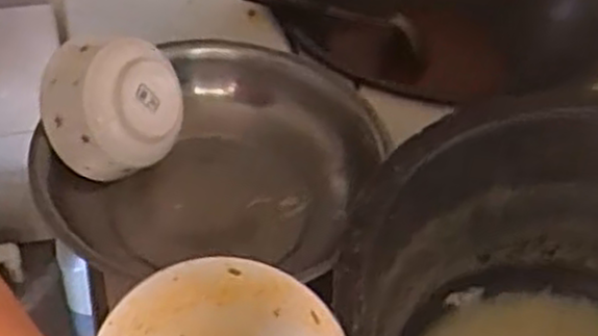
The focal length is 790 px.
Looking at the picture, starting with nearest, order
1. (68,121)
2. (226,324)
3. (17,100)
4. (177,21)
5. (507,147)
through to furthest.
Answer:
(226,324) → (68,121) → (507,147) → (177,21) → (17,100)

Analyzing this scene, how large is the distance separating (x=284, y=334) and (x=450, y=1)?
0.73m

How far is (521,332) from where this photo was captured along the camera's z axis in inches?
29.85

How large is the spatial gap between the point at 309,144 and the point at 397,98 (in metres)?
0.17

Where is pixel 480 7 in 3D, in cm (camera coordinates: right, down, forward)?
(24.4, -21.7, 111.2)

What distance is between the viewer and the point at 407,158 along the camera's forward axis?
2.124 ft

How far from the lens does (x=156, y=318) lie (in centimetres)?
49.4

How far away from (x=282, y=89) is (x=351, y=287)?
0.27 metres

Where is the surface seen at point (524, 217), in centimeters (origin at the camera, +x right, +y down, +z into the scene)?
(21.1, 4.7, 77.9)

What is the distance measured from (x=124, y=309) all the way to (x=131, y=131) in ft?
0.71

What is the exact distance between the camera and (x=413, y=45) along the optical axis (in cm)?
104.9

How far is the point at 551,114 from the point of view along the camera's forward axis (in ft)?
2.37

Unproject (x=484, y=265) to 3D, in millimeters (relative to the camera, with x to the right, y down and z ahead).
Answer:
(177, 94, 791)

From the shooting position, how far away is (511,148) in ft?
2.40

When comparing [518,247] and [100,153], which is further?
[518,247]

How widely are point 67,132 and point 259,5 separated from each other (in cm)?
36.5

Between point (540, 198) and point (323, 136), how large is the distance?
0.714 ft

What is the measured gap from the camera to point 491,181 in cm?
74.8

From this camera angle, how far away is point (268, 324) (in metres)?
0.51

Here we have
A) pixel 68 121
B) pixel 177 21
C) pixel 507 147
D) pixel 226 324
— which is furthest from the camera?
pixel 177 21

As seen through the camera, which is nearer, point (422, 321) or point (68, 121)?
point (68, 121)

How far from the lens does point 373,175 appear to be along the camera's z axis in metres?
0.65

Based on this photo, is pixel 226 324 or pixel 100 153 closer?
pixel 226 324
